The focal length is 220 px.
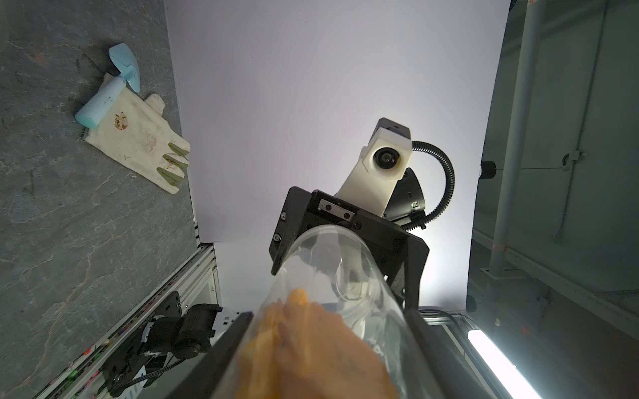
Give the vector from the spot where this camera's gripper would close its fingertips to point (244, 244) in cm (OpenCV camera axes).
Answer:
(-26.7, 10.4, 67.1)

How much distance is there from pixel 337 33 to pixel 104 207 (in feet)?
2.168

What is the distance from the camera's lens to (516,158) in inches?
74.26

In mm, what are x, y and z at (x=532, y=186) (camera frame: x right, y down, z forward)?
(2148, -102, 2280)

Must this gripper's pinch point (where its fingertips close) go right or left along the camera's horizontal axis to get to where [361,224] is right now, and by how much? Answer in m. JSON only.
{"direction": "right", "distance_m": 0.032}

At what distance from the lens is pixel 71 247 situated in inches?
12.85

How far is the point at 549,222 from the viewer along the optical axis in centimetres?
218.2

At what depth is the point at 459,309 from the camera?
85.0cm

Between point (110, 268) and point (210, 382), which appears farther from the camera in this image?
point (110, 268)

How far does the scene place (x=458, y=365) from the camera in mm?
65

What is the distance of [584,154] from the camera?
193.7cm

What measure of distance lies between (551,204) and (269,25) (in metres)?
2.872

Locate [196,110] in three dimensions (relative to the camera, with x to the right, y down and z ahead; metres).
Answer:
(-0.363, -0.235, 0.649)

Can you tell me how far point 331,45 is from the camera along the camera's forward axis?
25.13 inches

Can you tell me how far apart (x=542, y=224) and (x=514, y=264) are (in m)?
0.511

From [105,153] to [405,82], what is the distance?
0.727m

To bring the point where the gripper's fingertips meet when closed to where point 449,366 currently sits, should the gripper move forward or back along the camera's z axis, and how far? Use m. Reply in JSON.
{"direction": "back", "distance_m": 0.031}

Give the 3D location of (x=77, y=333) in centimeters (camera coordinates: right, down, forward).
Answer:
(-36.4, 19.0, 33.2)

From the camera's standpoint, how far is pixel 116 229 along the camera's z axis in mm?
401

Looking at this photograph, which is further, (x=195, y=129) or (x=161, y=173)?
(x=195, y=129)

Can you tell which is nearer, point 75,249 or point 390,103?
point 75,249

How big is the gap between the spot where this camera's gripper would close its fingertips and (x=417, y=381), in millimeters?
39

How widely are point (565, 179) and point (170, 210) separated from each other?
3036 mm

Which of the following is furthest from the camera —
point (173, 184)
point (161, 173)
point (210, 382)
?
point (173, 184)

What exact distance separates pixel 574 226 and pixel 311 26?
277.7 centimetres

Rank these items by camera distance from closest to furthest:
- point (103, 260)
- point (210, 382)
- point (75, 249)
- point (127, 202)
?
point (210, 382), point (75, 249), point (103, 260), point (127, 202)

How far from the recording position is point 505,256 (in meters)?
2.127
